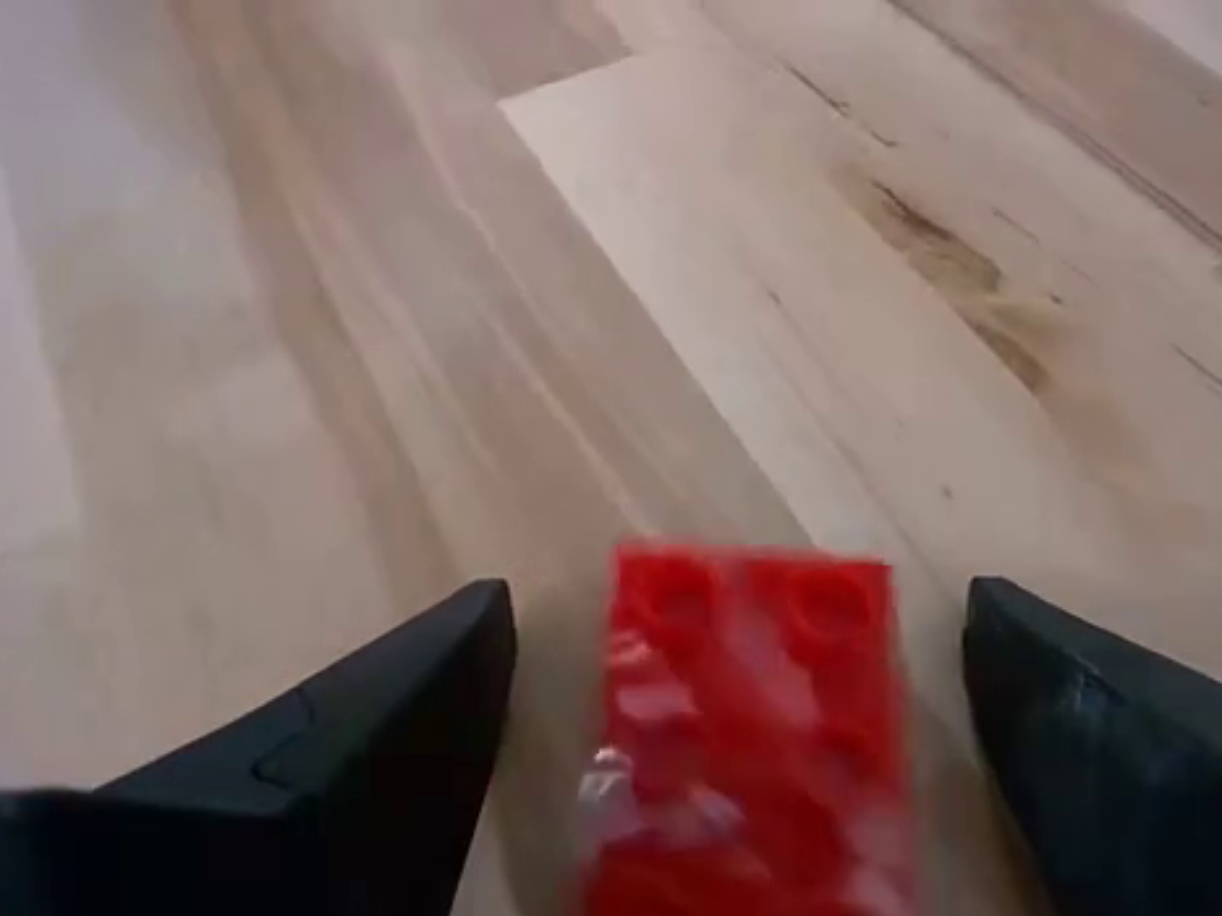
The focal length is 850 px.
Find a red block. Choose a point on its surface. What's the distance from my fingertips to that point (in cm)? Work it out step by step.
Where the fingertips would meet: at (745, 626), depth ≈ 11.0 cm
Red block: at (747, 799), depth ≈ 8.4 cm
Forward = object depth − fingertip depth = 8.4 − 11.0 = -2.6 cm
Right of the fingertips ≈ -0.2 cm
Down from the fingertips ≈ 1.3 cm
Distance = √(forward² + right² + down²) = √((-2.6)² + (-0.2)² + 1.3²) = 2.9 cm
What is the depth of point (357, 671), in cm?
7.7
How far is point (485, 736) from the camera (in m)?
0.09
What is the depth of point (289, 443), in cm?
11.5
